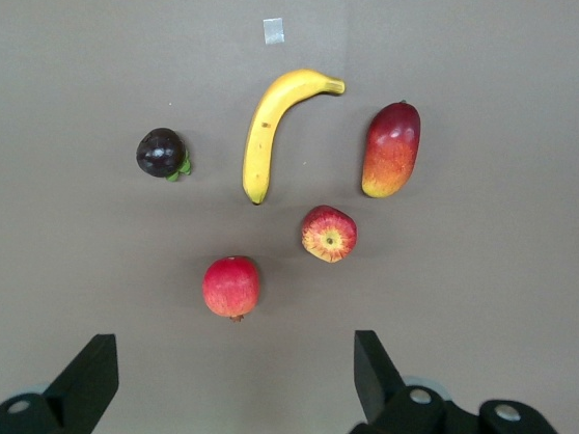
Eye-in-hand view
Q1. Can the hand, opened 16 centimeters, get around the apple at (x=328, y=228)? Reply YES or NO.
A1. YES.

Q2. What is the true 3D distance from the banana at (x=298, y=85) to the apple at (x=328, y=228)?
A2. Approx. 179 millimeters.

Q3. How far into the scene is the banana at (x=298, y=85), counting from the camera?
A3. Approx. 491 millimeters.

